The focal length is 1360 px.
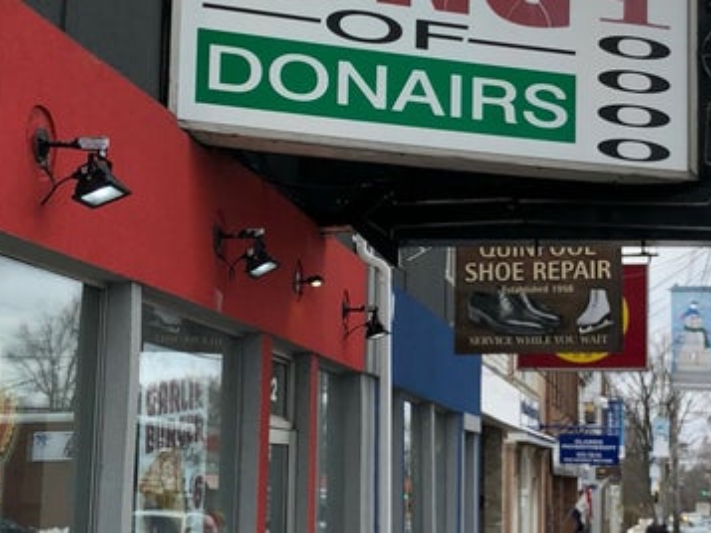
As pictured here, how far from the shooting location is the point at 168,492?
7.84 m

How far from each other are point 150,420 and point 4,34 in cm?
283

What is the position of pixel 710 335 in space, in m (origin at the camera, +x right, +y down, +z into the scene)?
(5.20, 1.01, 19.69)

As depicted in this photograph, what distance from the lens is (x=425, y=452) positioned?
16.6 meters

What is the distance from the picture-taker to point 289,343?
9.79 metres

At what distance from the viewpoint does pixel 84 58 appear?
6.12m

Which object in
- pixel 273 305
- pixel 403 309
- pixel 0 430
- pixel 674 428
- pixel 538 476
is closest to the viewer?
pixel 0 430

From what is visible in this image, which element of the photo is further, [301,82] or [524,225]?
[524,225]

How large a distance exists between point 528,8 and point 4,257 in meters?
3.39

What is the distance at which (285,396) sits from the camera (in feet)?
34.4

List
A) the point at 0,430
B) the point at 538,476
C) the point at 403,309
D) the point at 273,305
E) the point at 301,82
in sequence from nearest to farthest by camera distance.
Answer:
1. the point at 0,430
2. the point at 301,82
3. the point at 273,305
4. the point at 403,309
5. the point at 538,476

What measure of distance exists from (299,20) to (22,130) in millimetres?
2136

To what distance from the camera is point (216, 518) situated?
28.4 ft

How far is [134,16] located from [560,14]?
94.7 inches

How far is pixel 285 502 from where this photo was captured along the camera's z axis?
10.4 m

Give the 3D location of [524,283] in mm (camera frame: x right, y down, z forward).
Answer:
(1951, 195, 15567)

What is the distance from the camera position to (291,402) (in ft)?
34.6

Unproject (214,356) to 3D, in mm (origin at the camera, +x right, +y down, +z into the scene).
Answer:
(-890, 572, 8629)

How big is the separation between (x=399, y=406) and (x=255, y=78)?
7826 millimetres

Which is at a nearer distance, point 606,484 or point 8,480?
point 8,480

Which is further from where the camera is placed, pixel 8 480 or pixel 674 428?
pixel 674 428

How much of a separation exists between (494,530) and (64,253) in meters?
17.8

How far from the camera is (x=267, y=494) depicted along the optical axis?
32.0 ft
